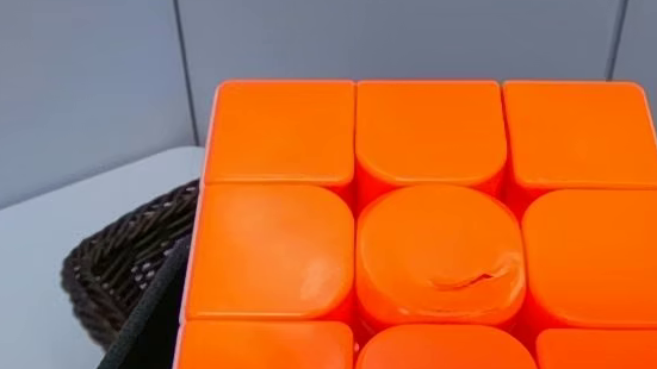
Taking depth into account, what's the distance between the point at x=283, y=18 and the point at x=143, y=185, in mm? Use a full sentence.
From the point at x=283, y=18 to the point at x=143, y=185 it is 222 millimeters.
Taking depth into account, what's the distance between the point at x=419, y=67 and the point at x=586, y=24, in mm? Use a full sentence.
From the point at x=419, y=67 to the point at x=586, y=24 it is 116 millimeters.
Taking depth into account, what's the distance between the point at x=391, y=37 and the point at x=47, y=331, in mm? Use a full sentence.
From the point at x=391, y=37 to the point at x=47, y=331 it is 289 millimeters.
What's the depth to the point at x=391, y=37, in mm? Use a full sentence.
The camera's distance to the point at x=391, y=37 comes out to 444 millimeters.
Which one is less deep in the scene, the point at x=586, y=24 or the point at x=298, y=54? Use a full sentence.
Looking at the point at x=586, y=24 and the point at x=298, y=54, what sits nearer the lens is the point at x=586, y=24.
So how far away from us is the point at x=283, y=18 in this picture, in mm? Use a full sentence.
From the lens, the point at x=283, y=18 is about 529 millimeters away.
